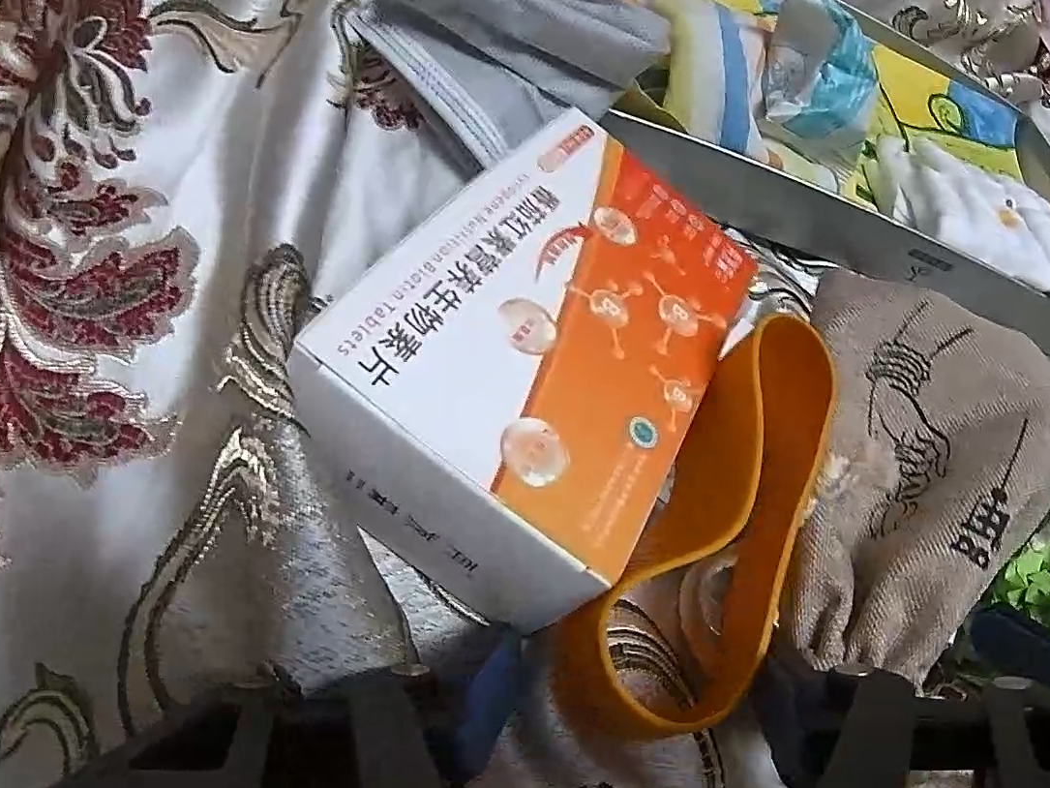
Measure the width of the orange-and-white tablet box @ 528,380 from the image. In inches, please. 2.9 in
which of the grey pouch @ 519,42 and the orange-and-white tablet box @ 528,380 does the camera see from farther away the grey pouch
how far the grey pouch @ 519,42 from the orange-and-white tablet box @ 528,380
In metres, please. 0.128 m
